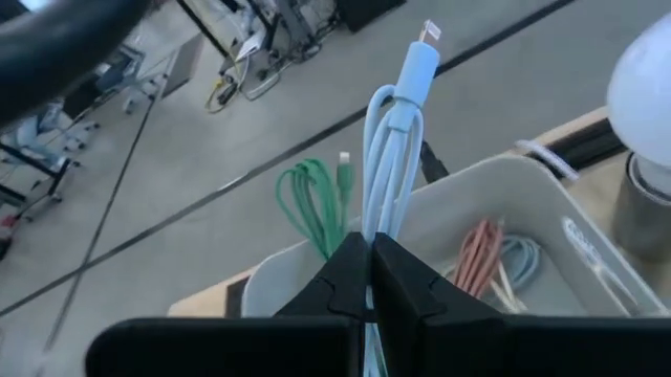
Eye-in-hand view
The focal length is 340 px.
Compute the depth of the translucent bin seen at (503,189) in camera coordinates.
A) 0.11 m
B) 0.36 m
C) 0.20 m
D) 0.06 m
C
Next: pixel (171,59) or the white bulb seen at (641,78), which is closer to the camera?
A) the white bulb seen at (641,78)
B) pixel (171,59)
A
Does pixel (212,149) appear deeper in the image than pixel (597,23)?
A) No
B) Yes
B
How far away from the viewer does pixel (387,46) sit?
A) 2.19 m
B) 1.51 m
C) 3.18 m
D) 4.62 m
A
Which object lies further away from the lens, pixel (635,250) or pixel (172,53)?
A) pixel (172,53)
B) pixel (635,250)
A
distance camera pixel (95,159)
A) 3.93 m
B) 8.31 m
A
